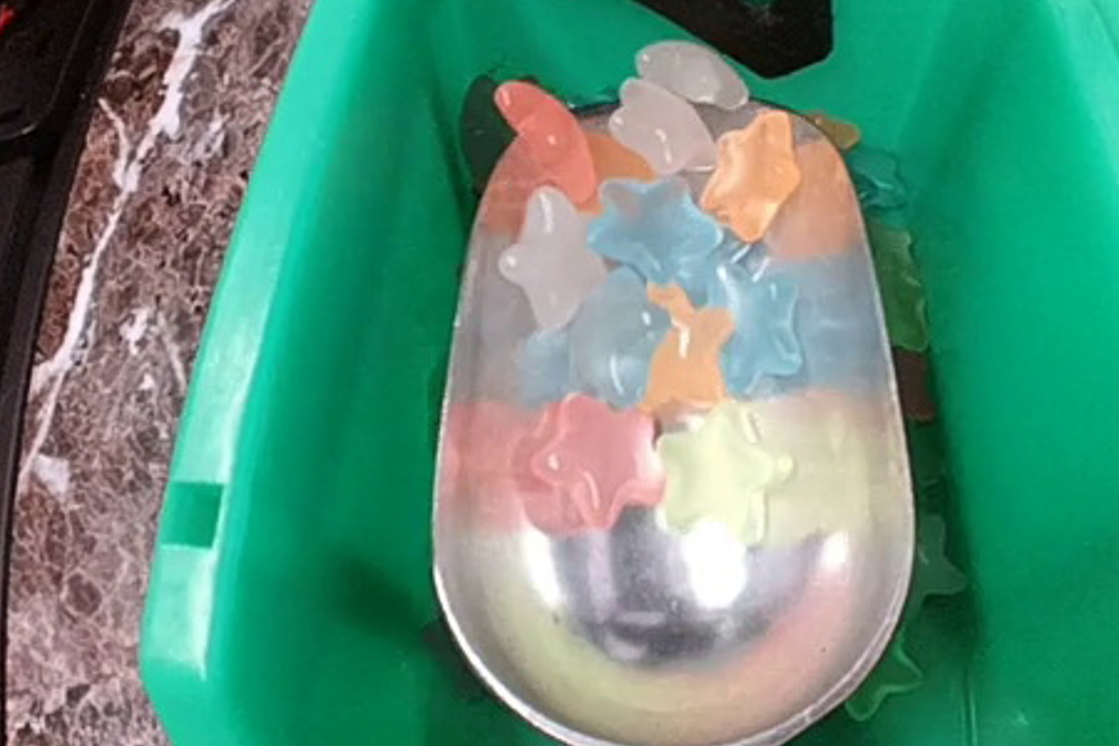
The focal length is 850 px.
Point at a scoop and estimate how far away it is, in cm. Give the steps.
Location: (672, 511)
Edges: (436, 529), (911, 529)
Apparent size = 911 − 436 = 475 px
True size ≈ 5.6 cm
Depth = focal length × true size ÷ apparent size = 850 × 5.6 ÷ 475 = 10.0 cm
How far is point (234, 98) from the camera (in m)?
0.22
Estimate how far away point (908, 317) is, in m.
0.17
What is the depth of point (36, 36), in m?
0.22
